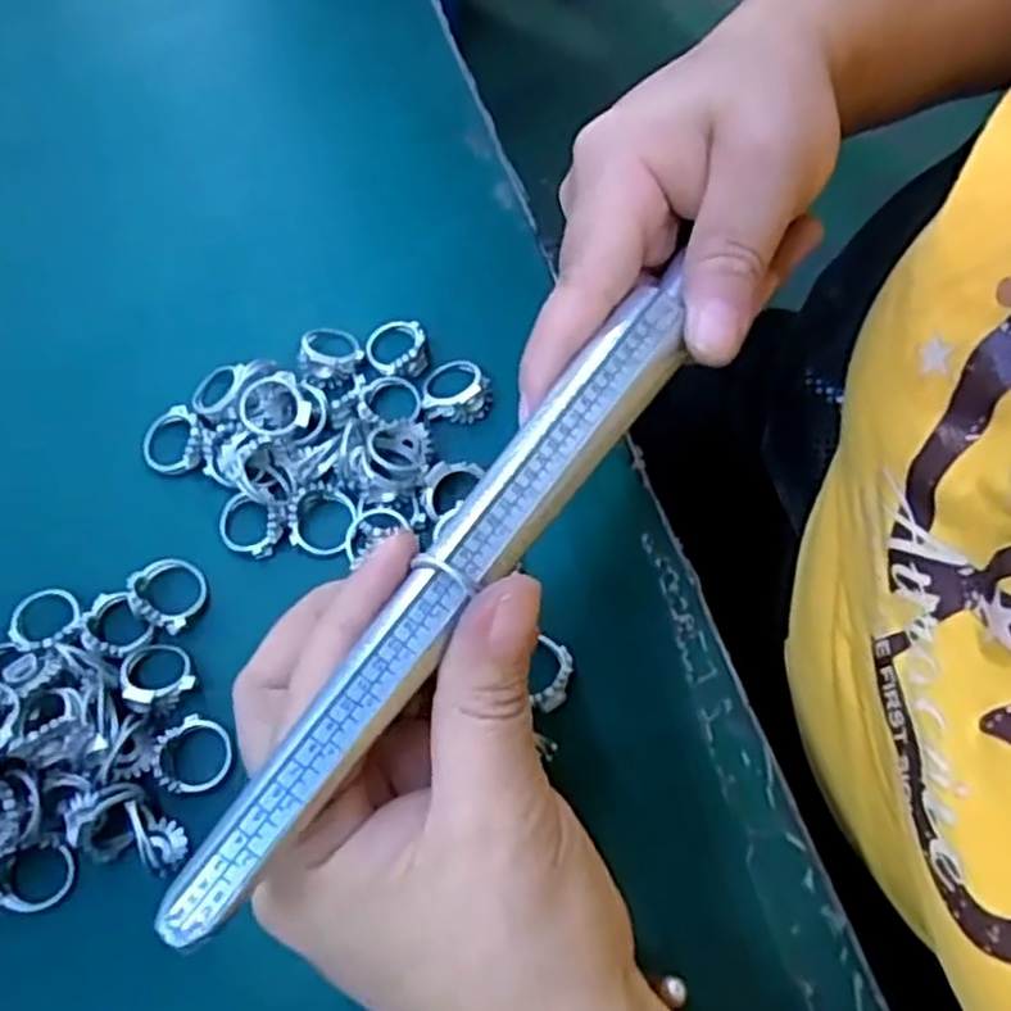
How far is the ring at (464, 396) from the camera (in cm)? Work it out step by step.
Endpoints: (422, 392), (491, 392)
Real span ≈ 2.4 cm
Span in the image = 491 − 422 = 69 px
Focal length ≈ 890 px
Depth = focal length × real span / span in the image = 890 × 2.4 / 69 = 31.0 cm
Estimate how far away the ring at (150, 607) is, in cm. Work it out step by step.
Endpoints: (127, 595), (208, 595)
Real span ≈ 2.6 cm
Span in the image = 208 − 127 = 81 px
Depth = focal length × real span / span in the image = 890 × 2.6 / 81 = 28.6 cm
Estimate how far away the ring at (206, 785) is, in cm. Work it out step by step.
Endpoints: (151, 760), (233, 760)
Real span ≈ 2.4 cm
Span in the image = 233 − 151 = 82 px
Depth = focal length × real span / span in the image = 890 × 2.4 / 82 = 26.0 cm
